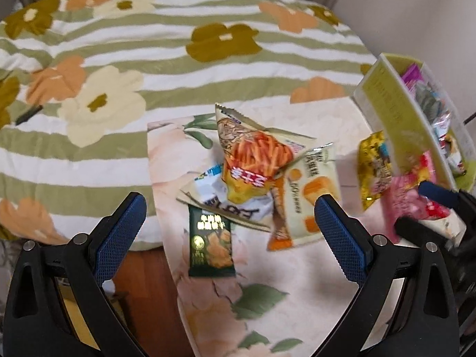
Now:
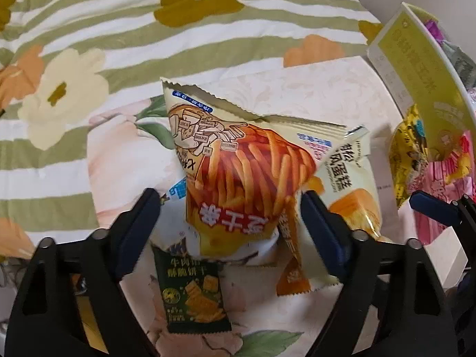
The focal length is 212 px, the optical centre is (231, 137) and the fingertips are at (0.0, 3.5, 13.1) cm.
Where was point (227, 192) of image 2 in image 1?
[246, 161]
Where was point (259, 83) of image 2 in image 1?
[268, 114]
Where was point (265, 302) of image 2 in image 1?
[261, 258]
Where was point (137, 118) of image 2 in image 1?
[185, 127]
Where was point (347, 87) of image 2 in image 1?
[331, 120]
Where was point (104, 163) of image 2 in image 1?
[160, 153]
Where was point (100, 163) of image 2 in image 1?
[157, 152]
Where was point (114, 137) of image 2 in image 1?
[168, 137]
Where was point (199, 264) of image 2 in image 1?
[220, 220]
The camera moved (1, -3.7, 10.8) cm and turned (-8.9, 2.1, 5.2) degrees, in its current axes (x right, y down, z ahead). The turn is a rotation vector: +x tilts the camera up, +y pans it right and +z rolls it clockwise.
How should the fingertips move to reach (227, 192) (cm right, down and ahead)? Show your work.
Same point in image 1: (246, 161)
Lens distortion: small
Without the rotation = (246, 161) rotated by (8.9, -2.1, -5.2) degrees = (239, 127)
Disparity in y = 127 - 192 = -65 px
Pixels from centre = 127 - 137 = -10 px
Depth = (focal length * move down - pixels from centre * move ahead) / disparity = (212 * (-3.7) - (-10) * 10.8) / (-65) = (-784.4 - (-108)) / (-65) = -676.4 / (-65) = 10.4 cm
Right of the camera = (x - centre x) * depth / focal length = (227 - 231) * 10.4 / 212 = -0.2 cm
Down from the camera = (y - centre y) * depth / focal length = (192 - 137) * 10.4 / 212 = 2.7 cm
From the fingertips = (right, down, depth) - fingertips = (-0.2, 2.7, 10.4) - (0.0, 3.5, 13.1) = (-0.2, -0.8, -2.7) cm
Between the fingers? maybe
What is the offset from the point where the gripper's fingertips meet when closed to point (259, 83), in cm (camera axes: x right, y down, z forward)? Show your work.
Same point in image 1: (268, 114)
Lens distortion: small
Without the rotation = (268, 114) rotated by (8.9, -2.1, -5.2) degrees = (257, 77)
Disparity in y = 77 - 83 = -6 px, too small to triangulate
Depth by eye: about 23.9 cm
Right of the camera: about 3.3 cm
Down from the camera: about -6.2 cm
From the fingertips = (right, down, depth) - fingertips = (3.3, -6.2, 23.9) - (0.0, 3.5, 13.1) = (3.3, -9.7, 10.8) cm
Between the fingers? no
